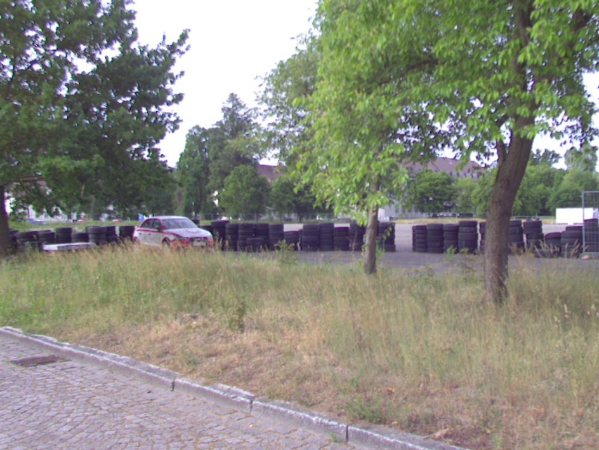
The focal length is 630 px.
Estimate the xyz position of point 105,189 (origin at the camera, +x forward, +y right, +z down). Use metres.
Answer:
(21.15, -6.27, -1.13)

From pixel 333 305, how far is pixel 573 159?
14.8 ft

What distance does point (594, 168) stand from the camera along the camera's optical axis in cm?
904

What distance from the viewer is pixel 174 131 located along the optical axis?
18241 millimetres

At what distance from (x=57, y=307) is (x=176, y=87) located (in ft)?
36.2

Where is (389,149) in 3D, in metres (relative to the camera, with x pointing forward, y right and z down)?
(5.77, 0.83, -0.67)

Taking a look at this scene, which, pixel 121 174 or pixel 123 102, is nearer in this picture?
pixel 121 174

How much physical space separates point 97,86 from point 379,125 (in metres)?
14.5

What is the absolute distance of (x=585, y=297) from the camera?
25.7ft

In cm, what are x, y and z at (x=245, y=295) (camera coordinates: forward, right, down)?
(939, -77, 99)

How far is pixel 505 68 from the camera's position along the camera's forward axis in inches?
205

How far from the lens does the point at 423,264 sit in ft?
66.6

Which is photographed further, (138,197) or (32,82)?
(138,197)

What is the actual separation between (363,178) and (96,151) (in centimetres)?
1372

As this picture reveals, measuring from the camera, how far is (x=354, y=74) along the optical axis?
657 cm

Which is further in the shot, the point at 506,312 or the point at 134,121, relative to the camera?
the point at 134,121

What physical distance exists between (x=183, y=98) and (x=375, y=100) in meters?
13.8

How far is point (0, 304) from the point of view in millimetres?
10015

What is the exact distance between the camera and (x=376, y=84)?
21.3 ft

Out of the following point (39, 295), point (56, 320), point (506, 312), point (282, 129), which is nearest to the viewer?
point (506, 312)

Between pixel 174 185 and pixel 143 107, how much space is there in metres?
3.18

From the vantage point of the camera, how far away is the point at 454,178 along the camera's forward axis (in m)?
5.62

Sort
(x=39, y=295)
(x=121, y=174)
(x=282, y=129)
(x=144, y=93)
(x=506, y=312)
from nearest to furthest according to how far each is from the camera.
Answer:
(x=506, y=312) → (x=39, y=295) → (x=282, y=129) → (x=121, y=174) → (x=144, y=93)
